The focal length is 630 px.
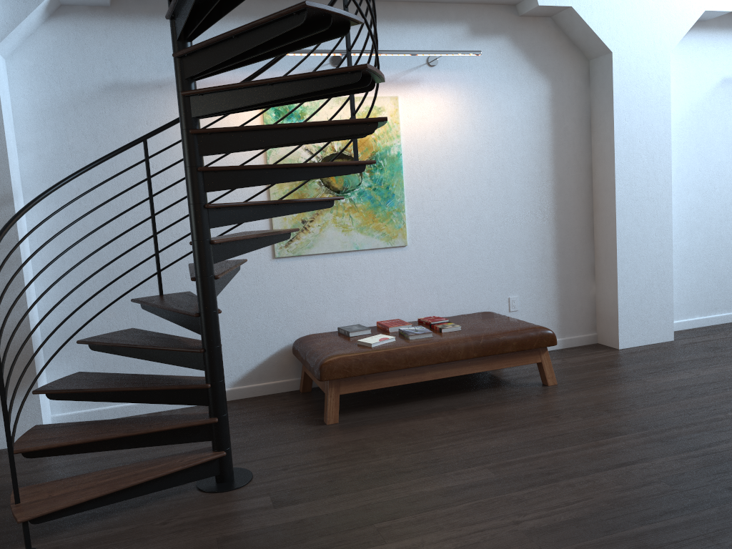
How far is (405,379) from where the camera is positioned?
4.36 metres

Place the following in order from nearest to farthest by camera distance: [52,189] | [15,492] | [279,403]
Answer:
[15,492]
[52,189]
[279,403]

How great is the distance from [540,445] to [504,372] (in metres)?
1.52

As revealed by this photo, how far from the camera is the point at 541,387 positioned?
15.3 ft

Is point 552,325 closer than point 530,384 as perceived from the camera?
No

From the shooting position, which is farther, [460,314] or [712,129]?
[712,129]

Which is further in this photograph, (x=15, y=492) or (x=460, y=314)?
(x=460, y=314)

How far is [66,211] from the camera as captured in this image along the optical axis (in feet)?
14.5

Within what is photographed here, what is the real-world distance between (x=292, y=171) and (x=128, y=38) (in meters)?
1.95

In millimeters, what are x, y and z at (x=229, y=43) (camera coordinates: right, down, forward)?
(-614, -1040, 2860)

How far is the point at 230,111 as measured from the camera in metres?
3.15

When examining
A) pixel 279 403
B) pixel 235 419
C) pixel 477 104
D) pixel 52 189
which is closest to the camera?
pixel 52 189

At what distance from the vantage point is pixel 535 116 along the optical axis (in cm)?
547

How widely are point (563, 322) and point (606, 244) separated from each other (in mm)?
788

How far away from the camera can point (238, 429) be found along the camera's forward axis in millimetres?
4203

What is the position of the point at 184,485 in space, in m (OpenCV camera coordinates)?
(-0.98, 1.13, 3.41)

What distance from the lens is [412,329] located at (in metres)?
4.65

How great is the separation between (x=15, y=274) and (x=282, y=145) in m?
1.53

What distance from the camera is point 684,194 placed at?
6.03 m

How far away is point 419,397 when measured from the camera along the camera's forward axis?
15.2 ft

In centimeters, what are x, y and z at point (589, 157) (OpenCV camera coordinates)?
(200, -105, 567)

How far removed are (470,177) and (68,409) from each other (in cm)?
358

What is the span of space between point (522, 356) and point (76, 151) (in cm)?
348
